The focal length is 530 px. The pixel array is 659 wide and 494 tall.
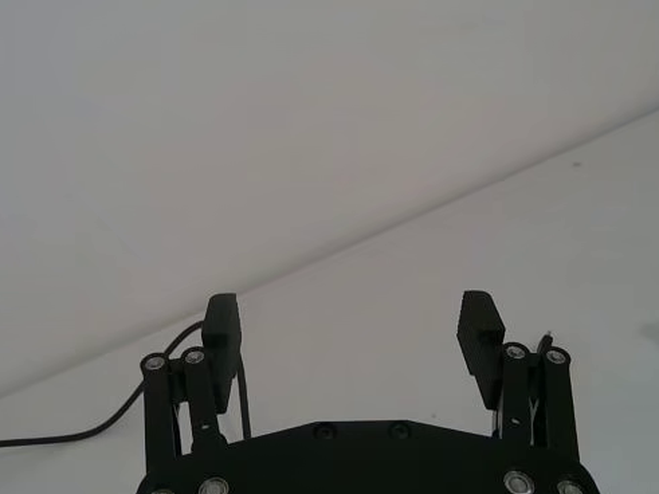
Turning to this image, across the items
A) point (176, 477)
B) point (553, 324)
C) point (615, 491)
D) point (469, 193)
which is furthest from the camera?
point (469, 193)

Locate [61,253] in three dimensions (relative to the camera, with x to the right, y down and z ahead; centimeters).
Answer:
(-21.5, 0.5, 42.1)

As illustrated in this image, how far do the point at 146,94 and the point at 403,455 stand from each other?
37.3cm

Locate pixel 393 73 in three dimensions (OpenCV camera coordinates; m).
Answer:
(0.066, -0.177, 0.537)

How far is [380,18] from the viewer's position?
1.659 ft

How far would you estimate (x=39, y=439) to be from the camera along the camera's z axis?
16.27 inches

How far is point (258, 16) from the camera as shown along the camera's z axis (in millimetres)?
439

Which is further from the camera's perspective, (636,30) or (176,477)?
(636,30)

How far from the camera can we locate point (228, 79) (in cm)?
44.3

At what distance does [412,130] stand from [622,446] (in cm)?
36.0

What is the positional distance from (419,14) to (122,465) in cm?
48.4

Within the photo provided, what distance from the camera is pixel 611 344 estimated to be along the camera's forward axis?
42.8 centimetres

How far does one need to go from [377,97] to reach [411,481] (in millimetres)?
471

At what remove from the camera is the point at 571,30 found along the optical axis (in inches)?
24.98

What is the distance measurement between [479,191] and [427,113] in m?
0.147

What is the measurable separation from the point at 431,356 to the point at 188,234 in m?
0.237

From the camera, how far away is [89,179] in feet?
1.337

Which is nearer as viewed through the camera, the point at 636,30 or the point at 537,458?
the point at 537,458

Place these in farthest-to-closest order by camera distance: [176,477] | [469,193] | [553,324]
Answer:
[469,193] > [553,324] > [176,477]

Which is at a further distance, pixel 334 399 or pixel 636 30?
pixel 636 30

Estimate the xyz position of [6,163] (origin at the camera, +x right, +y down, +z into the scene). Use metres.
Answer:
(-0.229, -0.059, 0.372)

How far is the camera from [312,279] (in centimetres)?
55.4

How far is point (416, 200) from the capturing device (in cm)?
61.1
